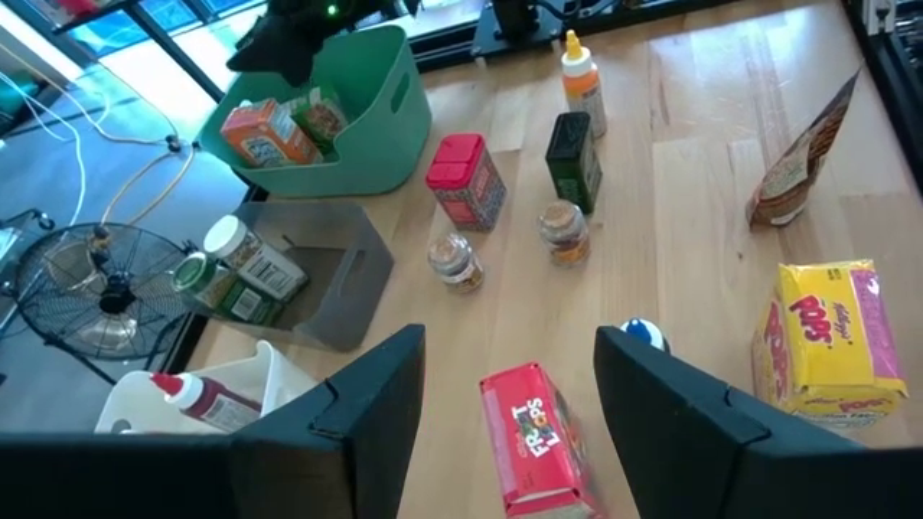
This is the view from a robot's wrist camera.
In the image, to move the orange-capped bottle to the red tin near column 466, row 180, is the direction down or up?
Down
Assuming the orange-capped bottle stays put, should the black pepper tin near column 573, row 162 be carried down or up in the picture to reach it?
Up
